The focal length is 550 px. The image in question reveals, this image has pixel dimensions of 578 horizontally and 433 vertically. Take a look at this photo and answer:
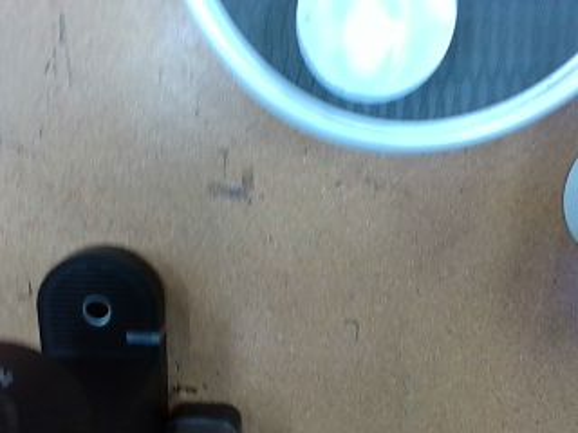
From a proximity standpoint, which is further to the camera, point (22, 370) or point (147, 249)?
point (147, 249)

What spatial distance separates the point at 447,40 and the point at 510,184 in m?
0.309

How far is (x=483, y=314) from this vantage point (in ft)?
1.867

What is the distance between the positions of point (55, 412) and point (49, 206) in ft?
0.854

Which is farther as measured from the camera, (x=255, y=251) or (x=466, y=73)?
(x=255, y=251)

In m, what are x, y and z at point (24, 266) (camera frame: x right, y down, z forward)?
(-0.280, 0.052, 0.568)

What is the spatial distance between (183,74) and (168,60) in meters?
0.018

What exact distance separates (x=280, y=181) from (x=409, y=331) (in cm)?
20.6

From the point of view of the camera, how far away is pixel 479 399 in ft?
1.951

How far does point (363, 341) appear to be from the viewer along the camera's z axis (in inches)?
22.85

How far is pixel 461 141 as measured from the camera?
13.24 inches

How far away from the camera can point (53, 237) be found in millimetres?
559

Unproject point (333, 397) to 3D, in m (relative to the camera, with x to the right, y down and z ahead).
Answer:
(0.038, 0.197, 0.599)

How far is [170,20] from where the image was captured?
50.2cm

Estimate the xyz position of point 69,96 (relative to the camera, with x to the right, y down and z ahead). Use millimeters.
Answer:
(-215, -112, 522)

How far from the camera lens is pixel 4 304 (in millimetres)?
579

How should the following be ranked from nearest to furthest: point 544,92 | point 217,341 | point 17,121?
point 544,92, point 17,121, point 217,341

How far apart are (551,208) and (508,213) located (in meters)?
0.041

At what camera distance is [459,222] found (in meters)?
0.545

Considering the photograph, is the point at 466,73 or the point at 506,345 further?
the point at 506,345

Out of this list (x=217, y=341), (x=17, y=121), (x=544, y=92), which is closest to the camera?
(x=544, y=92)

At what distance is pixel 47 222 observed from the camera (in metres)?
0.555

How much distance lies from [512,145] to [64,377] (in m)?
0.427
